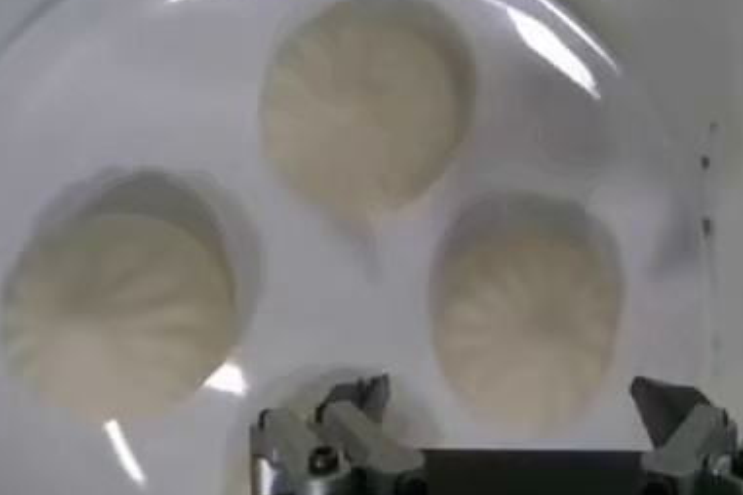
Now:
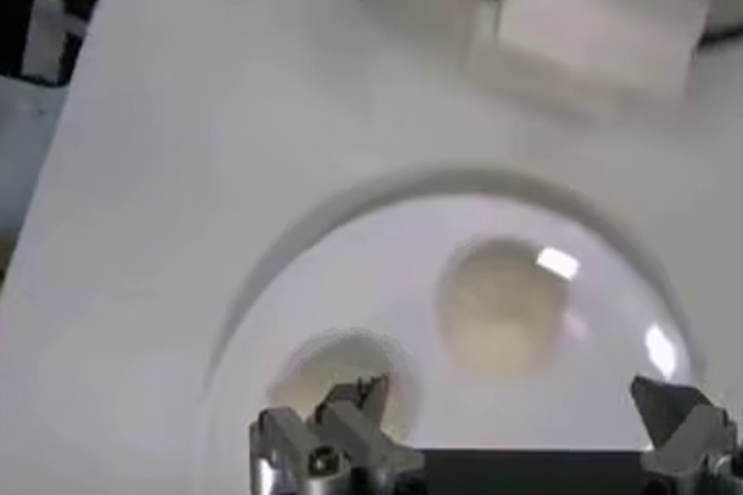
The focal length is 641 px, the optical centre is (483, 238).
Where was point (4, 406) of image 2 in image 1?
out of view
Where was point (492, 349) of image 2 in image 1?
[339, 207]
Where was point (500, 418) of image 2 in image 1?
[364, 310]
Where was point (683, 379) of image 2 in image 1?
[650, 225]
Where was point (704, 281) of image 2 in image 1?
[676, 73]
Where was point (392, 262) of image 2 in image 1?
[156, 82]
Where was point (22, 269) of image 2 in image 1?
out of view
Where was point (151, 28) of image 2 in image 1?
out of view
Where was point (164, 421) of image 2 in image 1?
out of view
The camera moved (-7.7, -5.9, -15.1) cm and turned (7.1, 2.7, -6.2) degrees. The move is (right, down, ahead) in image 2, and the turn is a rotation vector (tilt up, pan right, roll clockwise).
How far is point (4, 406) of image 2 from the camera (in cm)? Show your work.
Same point in image 1: out of view, so can't triangulate
Depth ≈ 35.8 cm
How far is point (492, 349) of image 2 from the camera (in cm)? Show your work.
Same point in image 1: (339, 207)
Lens distortion: small
Without the rotation = (339, 207) rotated by (-7.1, -2.7, 6.2) degrees = (307, 269)
Disparity in x = 307 − 492 = -185 px
Pixels from centre = 307 − 483 = -176 px
Depth = (focal length × move right − pixels from centre × move ahead) / disparity = (641 × (-7.7) − (-176) × (-15.1)) / (-185) = (-4935.7 − 2657.6) / (-185) = -7593.3 / (-185) = 41.0 cm
